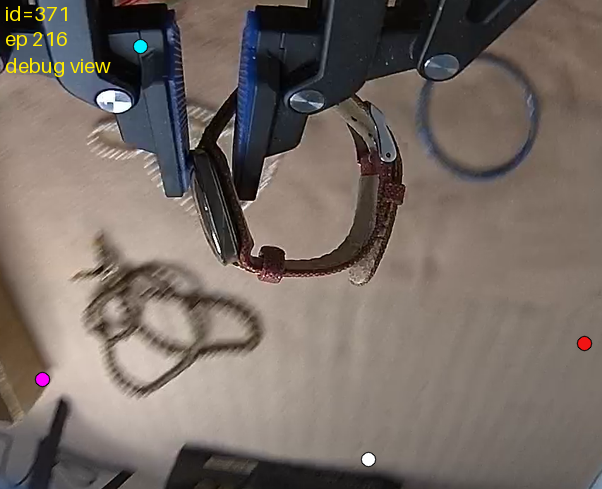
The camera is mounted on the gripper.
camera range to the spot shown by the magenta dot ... 329 mm
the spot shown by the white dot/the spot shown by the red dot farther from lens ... The spot shown by the white dot
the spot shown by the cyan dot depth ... 66 mm
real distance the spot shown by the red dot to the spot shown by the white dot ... 222 mm
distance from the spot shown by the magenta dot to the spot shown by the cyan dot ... 369 mm
